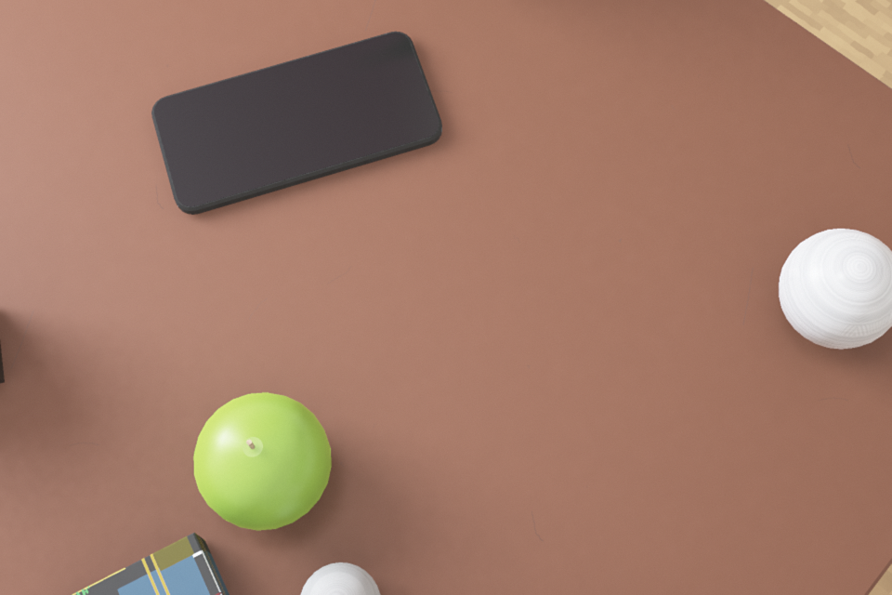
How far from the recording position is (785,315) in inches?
24.51

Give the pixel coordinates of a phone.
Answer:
[295, 122]

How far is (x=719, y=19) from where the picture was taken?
710 millimetres

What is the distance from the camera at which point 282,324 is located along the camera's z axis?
2.123 feet

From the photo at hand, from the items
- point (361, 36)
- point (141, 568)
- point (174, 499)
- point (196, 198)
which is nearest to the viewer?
point (141, 568)

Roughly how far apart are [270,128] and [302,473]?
217 millimetres

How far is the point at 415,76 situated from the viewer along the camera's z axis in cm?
69.0

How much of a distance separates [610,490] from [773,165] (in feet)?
0.70

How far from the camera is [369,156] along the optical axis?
0.67m

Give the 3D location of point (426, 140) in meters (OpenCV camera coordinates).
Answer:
(-0.011, -0.090, 0.676)

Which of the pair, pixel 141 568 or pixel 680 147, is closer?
pixel 141 568

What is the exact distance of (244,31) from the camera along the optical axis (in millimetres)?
711

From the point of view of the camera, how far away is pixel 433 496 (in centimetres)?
61.4

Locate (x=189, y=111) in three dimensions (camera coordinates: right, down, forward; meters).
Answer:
(-0.149, -0.108, 0.684)

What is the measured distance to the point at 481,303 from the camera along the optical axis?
0.65 m

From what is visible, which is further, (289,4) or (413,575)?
(289,4)

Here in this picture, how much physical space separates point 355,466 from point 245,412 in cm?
7.7

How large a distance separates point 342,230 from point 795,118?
0.891 feet
